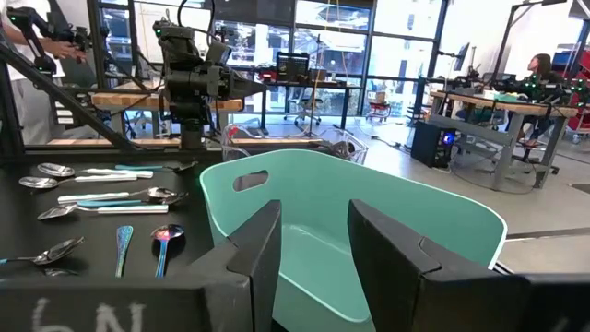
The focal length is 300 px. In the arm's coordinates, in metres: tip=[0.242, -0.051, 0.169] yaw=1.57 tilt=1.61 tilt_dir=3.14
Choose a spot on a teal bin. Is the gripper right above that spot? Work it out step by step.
Teal bin: pixel (314, 181)
Where the gripper would land: below the image
Offset right in the image ≈ 0.030 m
Offset up in the image ≈ 0.297 m
Image right, in the arm's axes = (cos(yaw), sin(yaw)) = (cos(1.57), sin(1.57)) = (0.001, 1.000)
Image up, in the arm's axes = (-sin(yaw), cos(yaw)) = (-1.000, 0.001)
Move = offset right × image right + offset up × image up = 0.030 × (0.001, 1.000) + 0.297 × (-1.000, 0.001) = (-0.297, 0.030) m
Goal = tip + move = (0.242, -0.051) + (-0.297, 0.030) = (-0.055, -0.021) m
Length of the move = √((-0.297)² + 0.030²) = 0.299 m
Lined up (within 0.02 m)? 0.299 ≥ 0.02, so no
